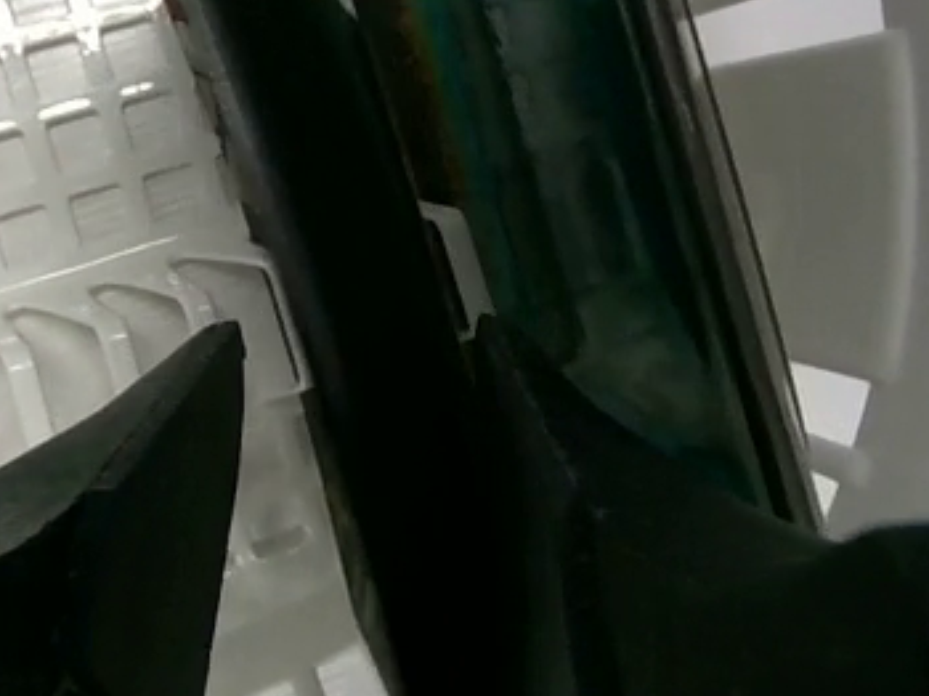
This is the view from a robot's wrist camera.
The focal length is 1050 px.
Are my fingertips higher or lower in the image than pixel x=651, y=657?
Higher
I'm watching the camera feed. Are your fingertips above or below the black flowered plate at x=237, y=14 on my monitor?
Below
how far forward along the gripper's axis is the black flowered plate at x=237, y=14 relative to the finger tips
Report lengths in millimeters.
About 8 millimeters
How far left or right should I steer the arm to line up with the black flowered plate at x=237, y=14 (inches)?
0.5 inches to the left
